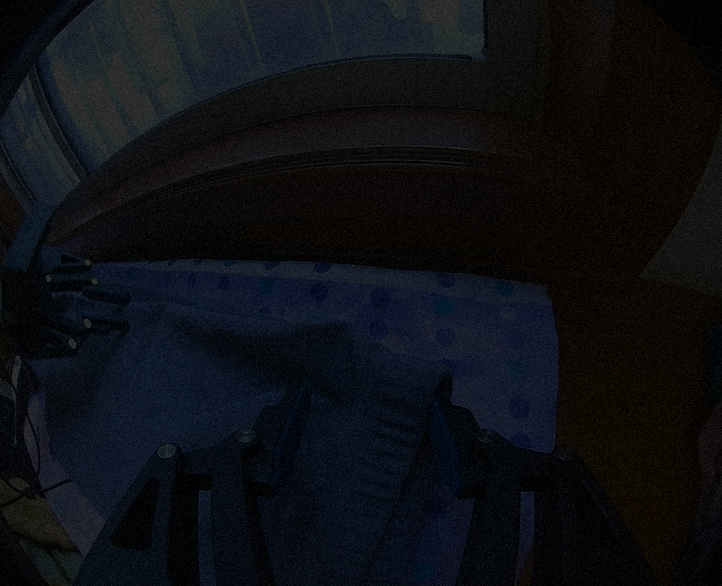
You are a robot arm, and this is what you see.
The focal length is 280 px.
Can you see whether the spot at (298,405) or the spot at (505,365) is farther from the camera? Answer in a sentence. Between the spot at (298,405) and the spot at (505,365), the more distant from the lens is the spot at (505,365).
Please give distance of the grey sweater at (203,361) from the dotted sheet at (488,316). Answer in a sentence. The grey sweater at (203,361) and the dotted sheet at (488,316) sit about 18.7 cm from each other.
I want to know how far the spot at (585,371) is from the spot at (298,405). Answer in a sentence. A straight line from the spot at (585,371) to the spot at (298,405) would be 17.5 cm long.
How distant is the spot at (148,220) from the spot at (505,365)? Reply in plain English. Straight-line distance, the spot at (505,365) to the spot at (148,220): 34.7 cm.
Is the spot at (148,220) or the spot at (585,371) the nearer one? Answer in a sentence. Comparing the spot at (148,220) with the spot at (585,371), the nearer to the camera is the spot at (585,371).
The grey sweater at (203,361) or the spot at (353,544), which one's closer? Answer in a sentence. When the spot at (353,544) and the grey sweater at (203,361) are compared by distance to the camera, the closer is the spot at (353,544).
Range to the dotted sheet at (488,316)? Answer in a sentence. In camera coordinates, the dotted sheet at (488,316) has a depth of 16.0 cm.
